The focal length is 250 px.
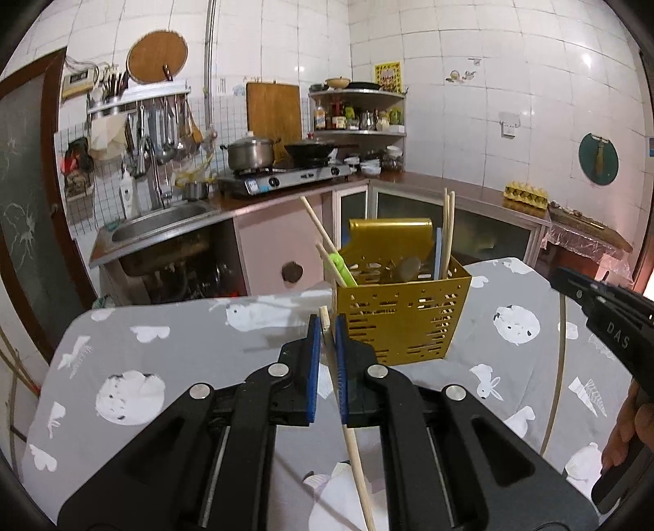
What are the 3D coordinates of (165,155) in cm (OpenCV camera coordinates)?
(-83.0, -54.2, 102.2)

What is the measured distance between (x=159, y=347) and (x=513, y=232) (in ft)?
4.65

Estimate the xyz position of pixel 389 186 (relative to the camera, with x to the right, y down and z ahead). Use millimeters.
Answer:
(375, -446, 1445)

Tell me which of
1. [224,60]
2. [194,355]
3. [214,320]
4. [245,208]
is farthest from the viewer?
[224,60]

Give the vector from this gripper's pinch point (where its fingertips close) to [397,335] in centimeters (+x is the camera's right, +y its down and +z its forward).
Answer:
(8.0, 5.1, 14.2)

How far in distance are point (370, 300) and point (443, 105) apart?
6.151ft

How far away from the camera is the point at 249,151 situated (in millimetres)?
1109

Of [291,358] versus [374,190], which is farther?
[374,190]

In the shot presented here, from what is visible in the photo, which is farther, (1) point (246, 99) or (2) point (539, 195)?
(1) point (246, 99)

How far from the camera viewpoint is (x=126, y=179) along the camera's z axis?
94.4 cm

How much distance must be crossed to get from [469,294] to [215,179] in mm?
1376

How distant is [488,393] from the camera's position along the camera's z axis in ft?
0.77

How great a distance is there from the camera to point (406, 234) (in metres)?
0.30

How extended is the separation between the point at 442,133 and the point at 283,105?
117.0 cm

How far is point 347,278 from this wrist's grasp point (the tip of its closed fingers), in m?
0.11

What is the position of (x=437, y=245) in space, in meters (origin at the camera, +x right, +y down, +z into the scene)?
(0.141, -0.020, 0.303)

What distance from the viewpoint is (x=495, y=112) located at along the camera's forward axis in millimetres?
1209

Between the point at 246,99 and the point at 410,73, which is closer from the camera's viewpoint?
the point at 246,99

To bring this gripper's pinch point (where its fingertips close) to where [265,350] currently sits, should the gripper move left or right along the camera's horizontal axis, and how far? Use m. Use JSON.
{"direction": "left", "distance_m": 0.083}

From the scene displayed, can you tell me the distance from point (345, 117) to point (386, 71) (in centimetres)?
61.7

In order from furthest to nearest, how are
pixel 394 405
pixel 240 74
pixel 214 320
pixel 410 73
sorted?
1. pixel 410 73
2. pixel 240 74
3. pixel 214 320
4. pixel 394 405

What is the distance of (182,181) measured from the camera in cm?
118.0

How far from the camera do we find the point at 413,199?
4.499 feet

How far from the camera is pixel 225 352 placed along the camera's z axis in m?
0.31

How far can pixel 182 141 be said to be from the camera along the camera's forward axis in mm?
1094

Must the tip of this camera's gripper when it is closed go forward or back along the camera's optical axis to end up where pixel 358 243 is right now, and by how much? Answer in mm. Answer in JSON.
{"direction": "forward", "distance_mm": 167}

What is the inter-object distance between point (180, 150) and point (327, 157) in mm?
863
